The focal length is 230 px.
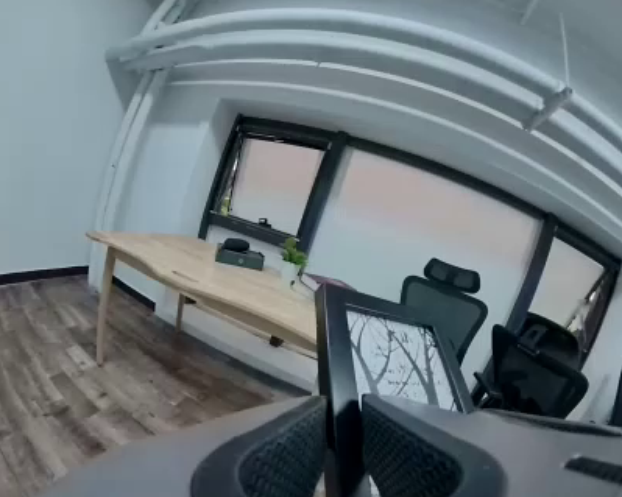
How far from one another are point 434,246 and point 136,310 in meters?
2.36

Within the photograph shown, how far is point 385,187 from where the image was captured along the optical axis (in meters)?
1.64

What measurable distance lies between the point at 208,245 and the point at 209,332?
2.129 ft

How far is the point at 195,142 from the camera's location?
1.68m

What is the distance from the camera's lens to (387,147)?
1.59m

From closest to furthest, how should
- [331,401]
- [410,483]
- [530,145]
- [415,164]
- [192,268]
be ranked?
[410,483]
[331,401]
[192,268]
[530,145]
[415,164]

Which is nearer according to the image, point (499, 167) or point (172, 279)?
point (172, 279)

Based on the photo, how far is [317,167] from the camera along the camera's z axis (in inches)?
71.07

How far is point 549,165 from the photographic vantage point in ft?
3.29

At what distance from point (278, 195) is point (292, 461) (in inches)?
75.91

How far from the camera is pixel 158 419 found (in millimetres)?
834

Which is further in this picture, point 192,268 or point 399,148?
point 399,148

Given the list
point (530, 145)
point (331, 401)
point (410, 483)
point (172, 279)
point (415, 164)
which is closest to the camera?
point (410, 483)

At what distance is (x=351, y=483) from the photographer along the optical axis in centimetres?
7.6

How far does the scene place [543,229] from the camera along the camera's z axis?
4.124 ft

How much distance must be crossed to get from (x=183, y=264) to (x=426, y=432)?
104.3 cm

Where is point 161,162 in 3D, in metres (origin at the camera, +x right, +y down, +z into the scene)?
(-1.214, -0.719, 1.778)

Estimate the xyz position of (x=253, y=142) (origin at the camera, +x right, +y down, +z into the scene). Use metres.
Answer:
(-0.496, -0.903, 1.968)

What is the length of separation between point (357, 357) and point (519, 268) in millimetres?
1938

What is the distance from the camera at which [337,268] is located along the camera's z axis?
171.3 centimetres

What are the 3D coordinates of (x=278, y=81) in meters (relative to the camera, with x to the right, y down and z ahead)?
(-0.252, -1.175, 1.534)

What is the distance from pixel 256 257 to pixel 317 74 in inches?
47.08

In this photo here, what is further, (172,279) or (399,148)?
(399,148)
